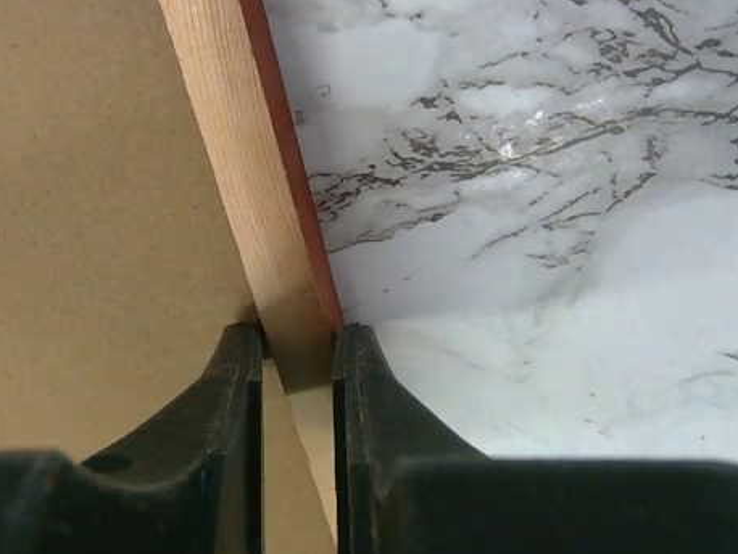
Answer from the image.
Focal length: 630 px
Q: Please give distance of the spot at (221, 49) from the spot at (97, 435). (in cm)
A: 11.6 centimetres
Q: Along the viewing direction, how far away is the spot at (530, 86)? (in cm)
A: 12.9 centimetres
Q: Determine whether the spot at (295, 65) or the spot at (556, 541) is closer to the camera.
A: the spot at (556, 541)
Q: I want to know how far the spot at (221, 49) is from the camera. (in cm)
A: 11.2 centimetres
